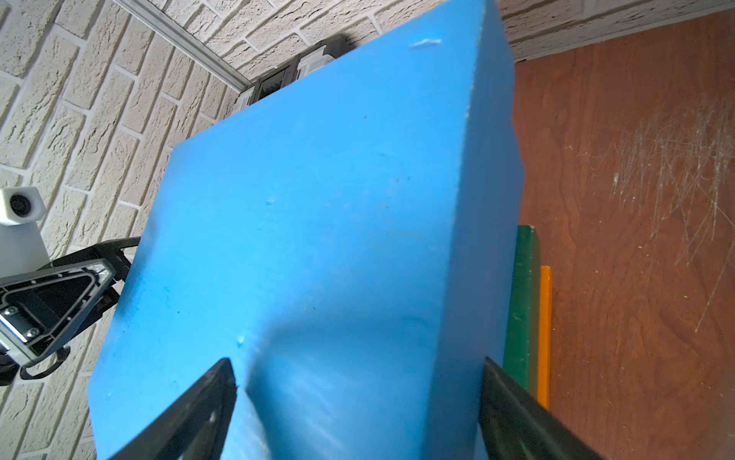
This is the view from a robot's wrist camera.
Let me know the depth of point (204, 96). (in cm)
75.5 cm
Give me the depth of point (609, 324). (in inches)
11.6 in
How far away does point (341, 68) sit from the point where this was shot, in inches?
4.8 in
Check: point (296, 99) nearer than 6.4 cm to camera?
no
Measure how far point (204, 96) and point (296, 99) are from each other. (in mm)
801 mm
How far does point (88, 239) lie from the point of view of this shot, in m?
0.594 m
